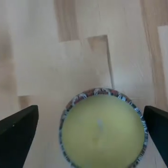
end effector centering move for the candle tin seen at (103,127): right by 0.7 centimeters / down by 0.7 centimeters
